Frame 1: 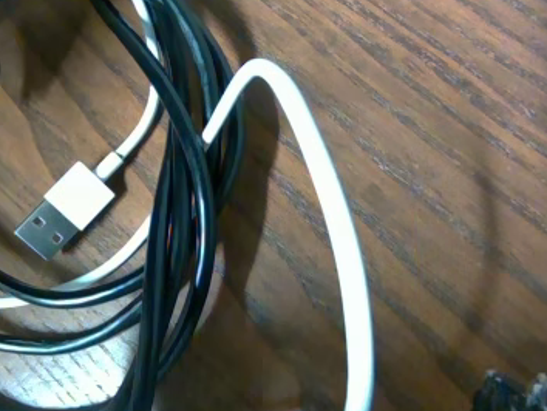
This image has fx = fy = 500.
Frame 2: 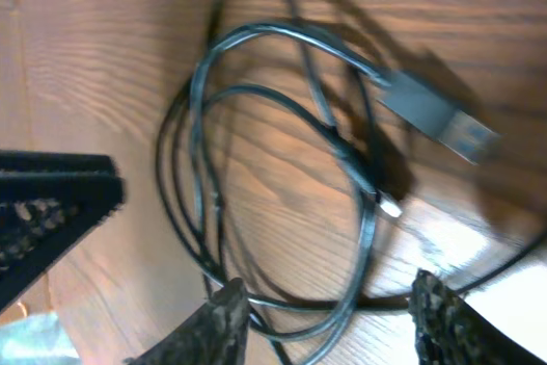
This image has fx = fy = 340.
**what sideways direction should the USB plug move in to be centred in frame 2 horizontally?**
left

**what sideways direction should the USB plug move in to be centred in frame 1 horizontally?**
right

